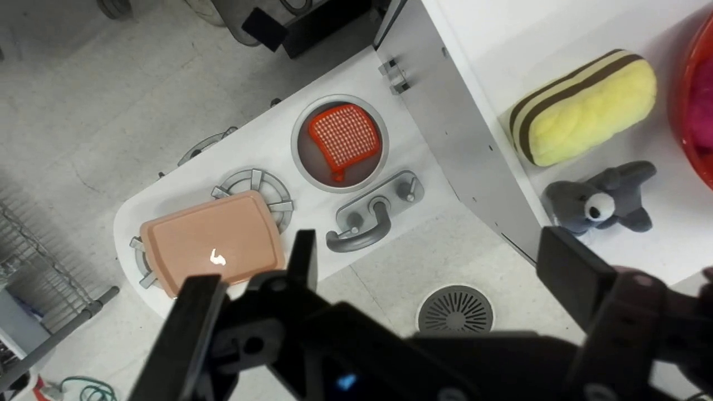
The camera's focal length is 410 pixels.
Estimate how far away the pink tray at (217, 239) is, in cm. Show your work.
Actual size ≈ 22.3 cm
Edges: (149, 265), (276, 226)
Apparent size = √((276 − 149)² + (265 − 226)²) = 133 px
Distance from the camera = focal length × actual size ÷ apparent size = 410 × 22.3 ÷ 133 = 68.7 cm
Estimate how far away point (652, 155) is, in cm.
30.9
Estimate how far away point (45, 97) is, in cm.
106.3
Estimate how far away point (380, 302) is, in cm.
124.8
